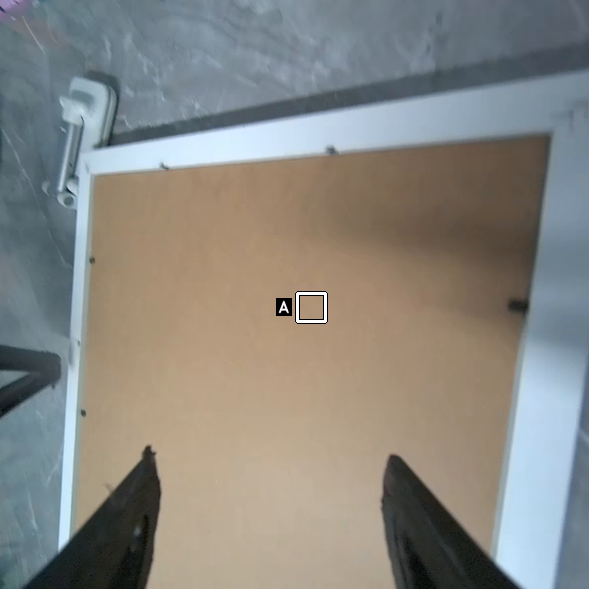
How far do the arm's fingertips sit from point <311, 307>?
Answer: About 0.112m.
